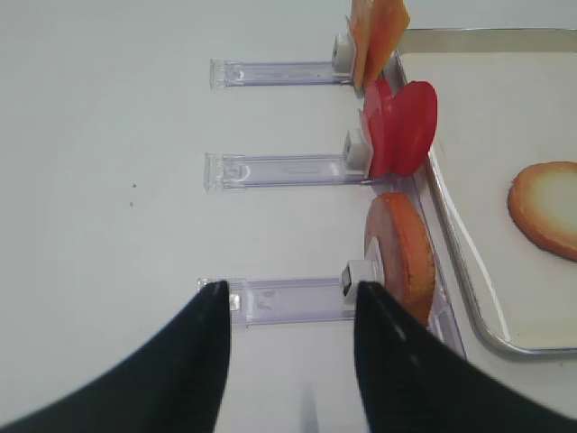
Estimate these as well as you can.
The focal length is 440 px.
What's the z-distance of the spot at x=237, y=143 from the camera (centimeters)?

44.1 centimeters.

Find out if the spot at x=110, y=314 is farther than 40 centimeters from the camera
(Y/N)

N

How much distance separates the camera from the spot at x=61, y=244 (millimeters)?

About 376 millimeters.

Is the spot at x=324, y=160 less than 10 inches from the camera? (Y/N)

N

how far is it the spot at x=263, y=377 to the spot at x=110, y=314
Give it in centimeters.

Roughly 12.8 centimeters in a straight line.

